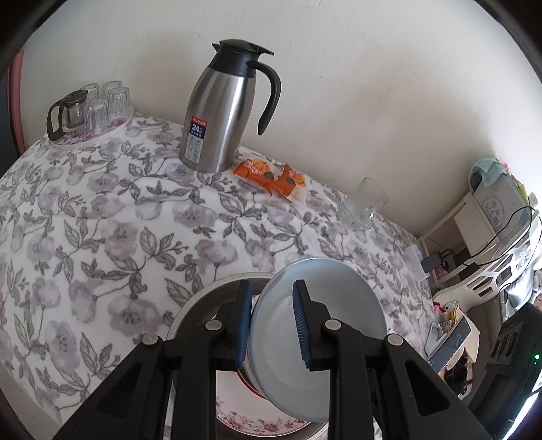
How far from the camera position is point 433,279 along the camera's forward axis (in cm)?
53.6

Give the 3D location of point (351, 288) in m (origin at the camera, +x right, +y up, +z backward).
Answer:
(0.063, -0.043, -0.148)

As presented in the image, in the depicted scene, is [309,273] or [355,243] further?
[355,243]

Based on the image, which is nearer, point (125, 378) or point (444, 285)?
point (125, 378)

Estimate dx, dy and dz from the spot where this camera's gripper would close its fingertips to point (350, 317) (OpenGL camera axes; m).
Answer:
(0.065, -0.034, -0.019)

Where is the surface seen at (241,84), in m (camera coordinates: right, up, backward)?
(-0.050, 0.256, -0.289)

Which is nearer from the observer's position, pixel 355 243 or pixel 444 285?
pixel 355 243

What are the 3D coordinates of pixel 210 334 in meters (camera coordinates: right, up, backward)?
(-0.023, -0.040, -0.072)

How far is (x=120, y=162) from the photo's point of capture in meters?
0.34

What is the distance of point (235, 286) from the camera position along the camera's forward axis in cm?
24.2

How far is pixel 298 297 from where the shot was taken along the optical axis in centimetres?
10.3

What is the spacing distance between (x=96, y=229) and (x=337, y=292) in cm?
34.7

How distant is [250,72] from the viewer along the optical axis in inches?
10.97

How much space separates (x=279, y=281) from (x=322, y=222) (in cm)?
33.5

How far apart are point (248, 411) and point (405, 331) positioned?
1.277 feet

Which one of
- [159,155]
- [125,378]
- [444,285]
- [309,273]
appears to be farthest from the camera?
[444,285]

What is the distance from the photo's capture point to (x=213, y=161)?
0.39m

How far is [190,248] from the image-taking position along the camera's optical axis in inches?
11.98

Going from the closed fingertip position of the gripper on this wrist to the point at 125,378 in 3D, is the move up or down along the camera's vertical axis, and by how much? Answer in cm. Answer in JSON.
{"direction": "down", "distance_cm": 1.6}

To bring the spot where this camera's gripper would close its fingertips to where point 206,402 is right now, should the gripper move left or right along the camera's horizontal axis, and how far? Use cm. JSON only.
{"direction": "left", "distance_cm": 1.8}

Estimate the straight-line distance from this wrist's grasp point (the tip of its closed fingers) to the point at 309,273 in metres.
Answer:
0.03

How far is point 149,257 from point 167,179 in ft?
0.54

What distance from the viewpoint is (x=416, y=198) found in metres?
0.57

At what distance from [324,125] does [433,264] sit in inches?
19.43

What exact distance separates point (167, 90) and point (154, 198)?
35.6 centimetres

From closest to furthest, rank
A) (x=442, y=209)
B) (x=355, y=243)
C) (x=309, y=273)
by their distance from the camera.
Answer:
(x=309, y=273) → (x=355, y=243) → (x=442, y=209)

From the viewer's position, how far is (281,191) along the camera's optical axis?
42.6 centimetres
